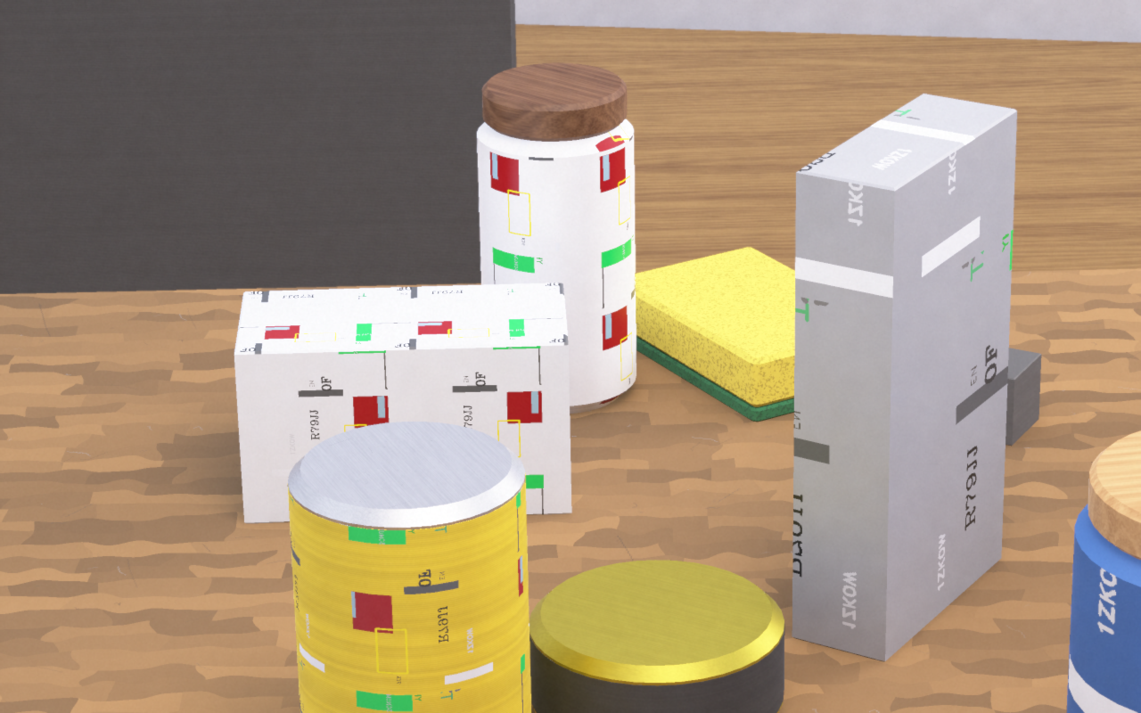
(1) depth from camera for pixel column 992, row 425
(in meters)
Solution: about 1.20 metres
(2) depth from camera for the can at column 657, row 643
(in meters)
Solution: about 1.10 metres
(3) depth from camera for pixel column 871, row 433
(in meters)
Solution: about 1.13 metres
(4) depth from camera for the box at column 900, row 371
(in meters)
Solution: about 1.12 metres
